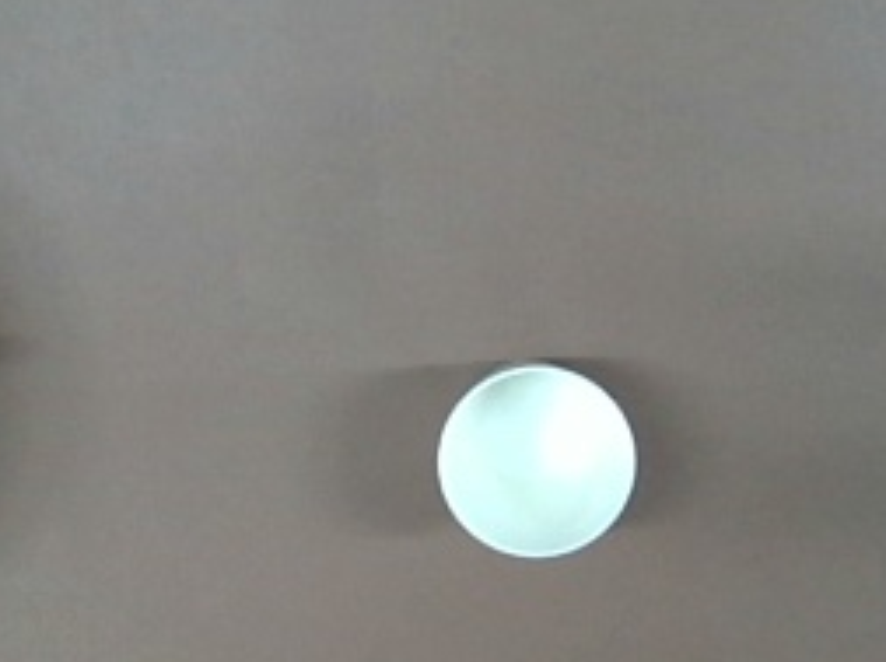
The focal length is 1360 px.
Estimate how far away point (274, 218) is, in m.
0.607
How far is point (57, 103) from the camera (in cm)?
60.3
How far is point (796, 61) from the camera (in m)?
0.581
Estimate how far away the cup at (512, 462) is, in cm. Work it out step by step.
Actual size ≈ 7.7 cm
Edge pixels: (439, 462), (635, 462)
Apparent size = 635 − 439 = 196 px
Distance from the camera = focal length × actual size / apparent size = 1360 × 7.7 / 196 = 53.4 cm
